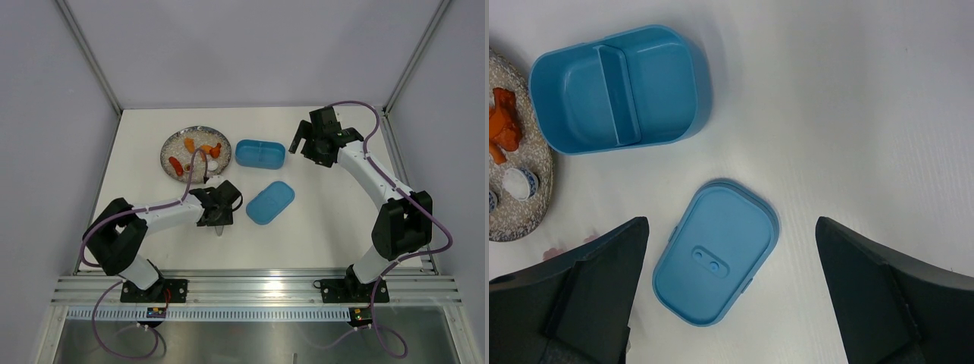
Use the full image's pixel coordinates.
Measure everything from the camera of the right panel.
gripper tip distance to the lid at (732, 223): 16.6 centimeters
